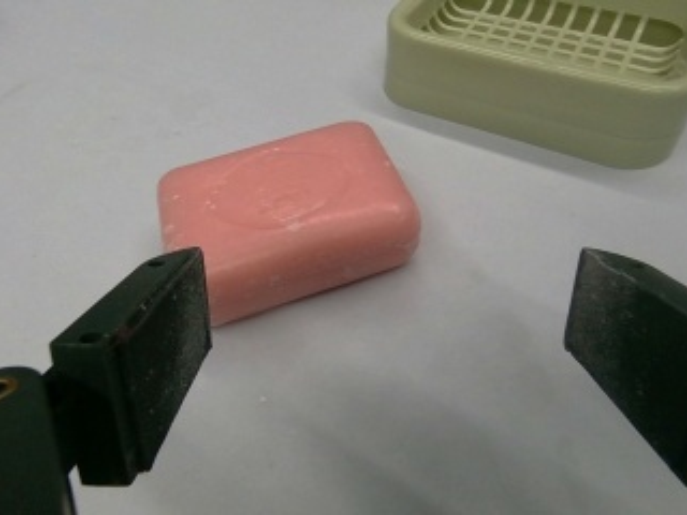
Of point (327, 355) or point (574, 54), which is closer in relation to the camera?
point (327, 355)

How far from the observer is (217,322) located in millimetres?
142

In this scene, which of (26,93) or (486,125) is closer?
(486,125)

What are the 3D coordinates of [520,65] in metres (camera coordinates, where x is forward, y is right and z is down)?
(0.170, 0.065, -0.071)

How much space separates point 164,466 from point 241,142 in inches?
5.24

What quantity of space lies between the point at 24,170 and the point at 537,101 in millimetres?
217

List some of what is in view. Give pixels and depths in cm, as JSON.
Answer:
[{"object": "pink soap", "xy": [288, 215], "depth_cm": 13.8}, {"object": "soap dish", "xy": [554, 69], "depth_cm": 16.5}]

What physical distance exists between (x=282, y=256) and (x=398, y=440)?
6.0 centimetres

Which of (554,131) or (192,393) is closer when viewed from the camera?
(192,393)

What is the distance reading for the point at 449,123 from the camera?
0.656 ft

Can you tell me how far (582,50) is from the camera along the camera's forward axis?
0.20m

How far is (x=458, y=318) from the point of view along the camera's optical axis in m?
0.14

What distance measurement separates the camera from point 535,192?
0.17 metres

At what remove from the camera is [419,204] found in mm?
174

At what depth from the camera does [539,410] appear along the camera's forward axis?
0.13m

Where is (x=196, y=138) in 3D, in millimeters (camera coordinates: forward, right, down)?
(209, -65, -53)

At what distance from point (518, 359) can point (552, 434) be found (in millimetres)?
22

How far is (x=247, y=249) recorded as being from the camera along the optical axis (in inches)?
5.24
